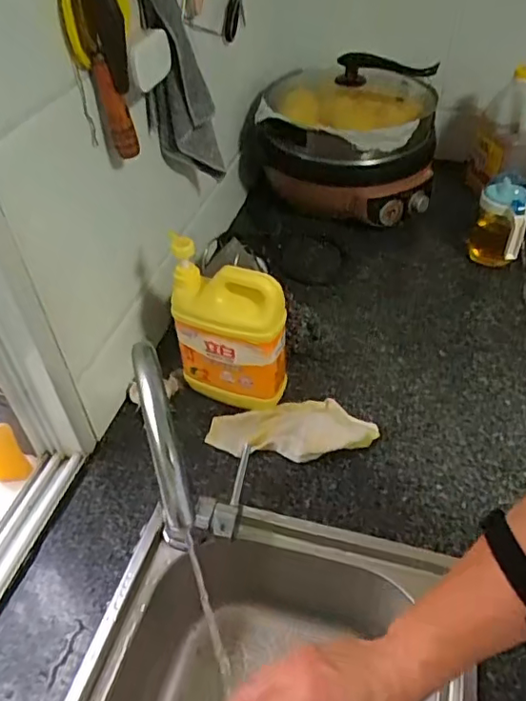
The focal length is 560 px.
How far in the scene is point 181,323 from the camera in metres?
0.738

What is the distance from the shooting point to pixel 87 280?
114.9 cm

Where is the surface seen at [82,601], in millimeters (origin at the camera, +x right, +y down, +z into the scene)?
(-200, 278, 624)

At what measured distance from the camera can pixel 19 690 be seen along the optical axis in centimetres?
56.3

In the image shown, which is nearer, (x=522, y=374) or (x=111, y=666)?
(x=111, y=666)

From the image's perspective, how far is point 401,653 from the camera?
0.409m

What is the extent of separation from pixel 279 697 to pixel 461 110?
140.6 centimetres

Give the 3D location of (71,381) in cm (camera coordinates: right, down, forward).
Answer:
(-23.5, 3.8, 69.1)

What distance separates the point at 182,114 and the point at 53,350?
37.2 cm

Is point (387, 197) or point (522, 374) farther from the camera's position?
point (387, 197)

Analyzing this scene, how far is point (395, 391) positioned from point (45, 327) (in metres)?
0.503

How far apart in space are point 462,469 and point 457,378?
173 millimetres

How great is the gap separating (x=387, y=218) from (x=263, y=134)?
11.76 inches

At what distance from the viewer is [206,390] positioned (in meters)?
0.823

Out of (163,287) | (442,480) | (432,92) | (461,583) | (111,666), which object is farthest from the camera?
(432,92)

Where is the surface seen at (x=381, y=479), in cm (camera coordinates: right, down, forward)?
(15.4, 16.8, 73.1)

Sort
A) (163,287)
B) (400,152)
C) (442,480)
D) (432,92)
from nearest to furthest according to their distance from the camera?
(442,480) < (163,287) < (400,152) < (432,92)

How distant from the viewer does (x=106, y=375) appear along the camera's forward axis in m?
0.932

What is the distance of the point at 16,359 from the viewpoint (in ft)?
2.165

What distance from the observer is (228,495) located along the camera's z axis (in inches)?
28.29

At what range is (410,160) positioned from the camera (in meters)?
1.060

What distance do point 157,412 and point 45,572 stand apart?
15.64 inches
